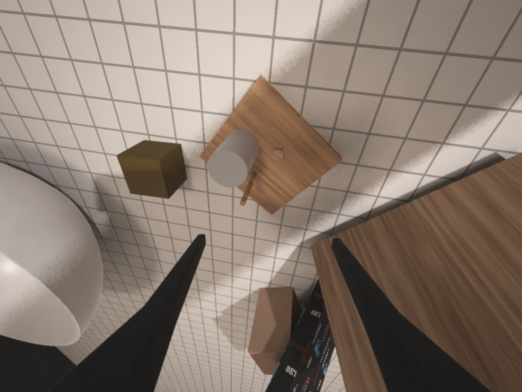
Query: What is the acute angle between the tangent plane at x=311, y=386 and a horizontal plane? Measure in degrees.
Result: 65°
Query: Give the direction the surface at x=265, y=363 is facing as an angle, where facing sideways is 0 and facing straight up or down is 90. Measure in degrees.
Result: 90°
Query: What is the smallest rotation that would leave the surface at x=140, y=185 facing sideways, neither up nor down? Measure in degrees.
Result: 90°
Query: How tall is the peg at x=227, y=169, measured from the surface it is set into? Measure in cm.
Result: 5cm
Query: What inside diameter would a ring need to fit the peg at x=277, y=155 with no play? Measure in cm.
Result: 1cm
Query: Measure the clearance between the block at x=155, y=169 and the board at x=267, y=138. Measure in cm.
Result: 2cm
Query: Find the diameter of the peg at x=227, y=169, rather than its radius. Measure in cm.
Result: 3cm
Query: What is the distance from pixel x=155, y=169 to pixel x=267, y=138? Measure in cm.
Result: 9cm
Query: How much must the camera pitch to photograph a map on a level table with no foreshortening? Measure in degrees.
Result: 35°
